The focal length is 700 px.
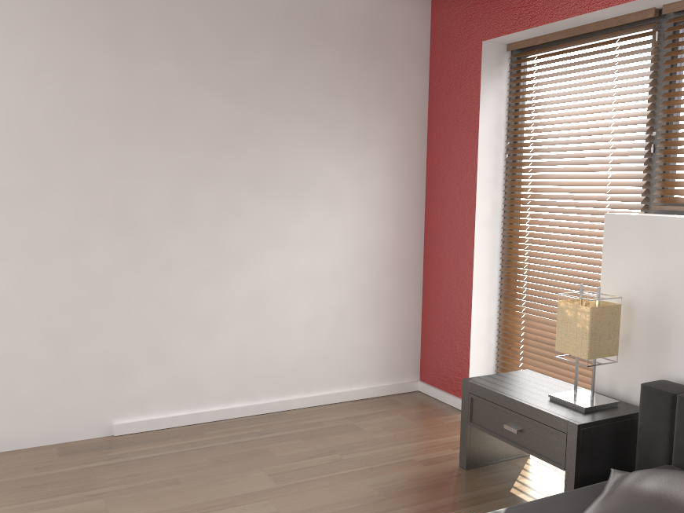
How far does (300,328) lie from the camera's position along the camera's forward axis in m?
4.04

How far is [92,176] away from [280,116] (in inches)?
41.4

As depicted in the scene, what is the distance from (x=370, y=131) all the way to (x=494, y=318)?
132cm

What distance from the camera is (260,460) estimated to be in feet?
10.8

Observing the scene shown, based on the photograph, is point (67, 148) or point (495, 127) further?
point (495, 127)

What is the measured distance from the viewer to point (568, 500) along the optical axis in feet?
7.23

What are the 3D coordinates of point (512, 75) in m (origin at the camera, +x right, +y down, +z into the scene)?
(0.95, -1.01, 3.89)

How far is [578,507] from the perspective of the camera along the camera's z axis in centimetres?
215

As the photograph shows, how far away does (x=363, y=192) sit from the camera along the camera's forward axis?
13.6 ft

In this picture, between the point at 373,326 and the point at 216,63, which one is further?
the point at 373,326

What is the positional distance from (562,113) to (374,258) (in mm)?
1366

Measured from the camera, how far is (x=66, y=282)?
11.2 ft

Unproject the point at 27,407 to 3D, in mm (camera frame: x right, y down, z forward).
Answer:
(-1521, 731, 3386)

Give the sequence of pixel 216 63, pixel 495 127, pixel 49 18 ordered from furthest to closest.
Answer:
pixel 495 127 → pixel 216 63 → pixel 49 18

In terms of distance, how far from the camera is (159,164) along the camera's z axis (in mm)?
3575

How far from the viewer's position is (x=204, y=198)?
370 centimetres

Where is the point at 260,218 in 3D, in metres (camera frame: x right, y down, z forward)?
(-0.45, -0.21, 3.86)

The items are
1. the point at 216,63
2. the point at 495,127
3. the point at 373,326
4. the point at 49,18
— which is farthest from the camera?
the point at 373,326

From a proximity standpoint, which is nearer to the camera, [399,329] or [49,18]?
[49,18]

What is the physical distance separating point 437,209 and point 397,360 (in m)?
0.98

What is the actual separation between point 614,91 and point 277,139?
1.75 metres

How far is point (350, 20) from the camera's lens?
4002 mm

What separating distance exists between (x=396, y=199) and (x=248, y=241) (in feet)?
3.24
